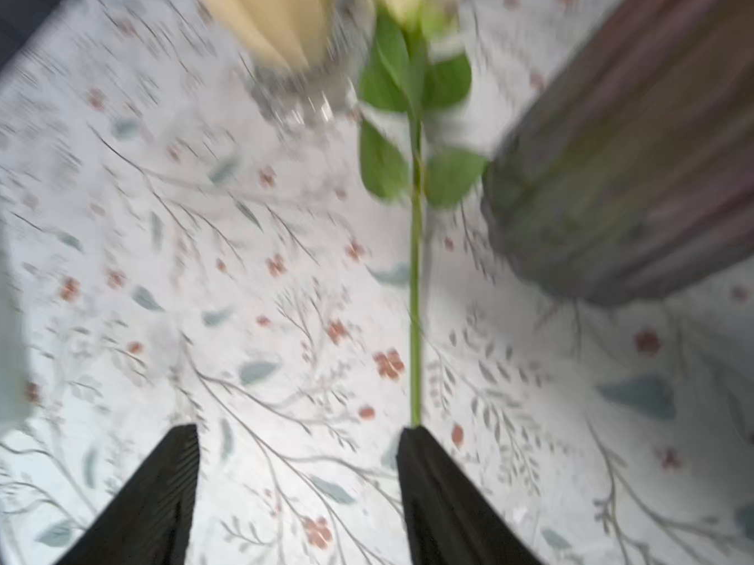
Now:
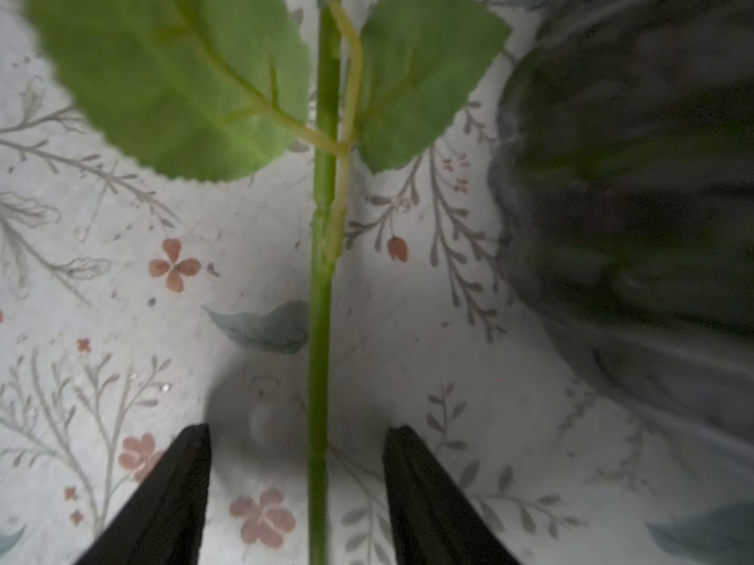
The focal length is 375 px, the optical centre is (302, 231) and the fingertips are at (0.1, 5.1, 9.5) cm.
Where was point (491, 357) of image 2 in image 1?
[495, 292]
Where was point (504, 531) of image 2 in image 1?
[511, 381]
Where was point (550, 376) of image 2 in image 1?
[526, 301]
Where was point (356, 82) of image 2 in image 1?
[425, 176]
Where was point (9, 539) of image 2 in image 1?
[275, 366]
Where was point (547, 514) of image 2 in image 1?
[534, 374]
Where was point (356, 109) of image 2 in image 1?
[428, 187]
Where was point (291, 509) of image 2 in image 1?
[402, 360]
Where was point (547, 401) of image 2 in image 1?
[526, 314]
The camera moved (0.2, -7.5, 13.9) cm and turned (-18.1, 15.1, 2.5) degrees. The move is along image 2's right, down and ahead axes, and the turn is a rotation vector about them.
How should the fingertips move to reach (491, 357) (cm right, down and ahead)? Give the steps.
Same point in image 1: (495, 292)
Lens distortion: small
With the camera's turn undone = (495, 292) rotated by (18.1, -15.1, -2.5) degrees = (382, 166)
Disparity in y = 166 - 357 = -191 px
Pixels from centre = 166 - 231 = -65 px
Depth = (focal length * move down - pixels from centre * move ahead) / disparity = (375 * (-7.5) - (-65) * 13.9) / (-191) = (-2812.5 - (-903.5)) / (-191) = -1909 / (-191) = 10.0 cm
Right of the camera ~ 5.1 cm
Down from the camera ~ 3.1 cm
Offset = (right, down, depth) - fingertips = (5.1, 3.1, 10.0) - (0.1, 5.1, 9.5) = (5.0, -2.0, 0.5) cm
If I closed now, would that point be between the fingertips? maybe
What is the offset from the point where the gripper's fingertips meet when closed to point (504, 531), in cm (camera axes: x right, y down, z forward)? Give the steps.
Same point in image 1: (511, 381)
Lens distortion: small
With the camera's turn undone = (511, 381) rotated by (18.1, -15.1, -2.5) degrees = (389, 241)
Disparity in y = 241 - 531 = -290 px
Pixels from centre = 241 - 231 = 10 px
Depth = (focal length * move down - pixels from centre * move ahead) / disparity = (375 * (-7.5) - 10 * 13.9) / (-290) = (-2812.5 - 139) / (-290) = -2951.5 / (-290) = 10.2 cm
Right of the camera ~ 5.5 cm
Down from the camera ~ 7.6 cm
Offset = (right, down, depth) - fingertips = (5.5, 7.6, 10.2) - (0.1, 5.1, 9.5) = (5.4, 2.5, 0.7) cm
If I closed now, would that point be between the fingertips? no
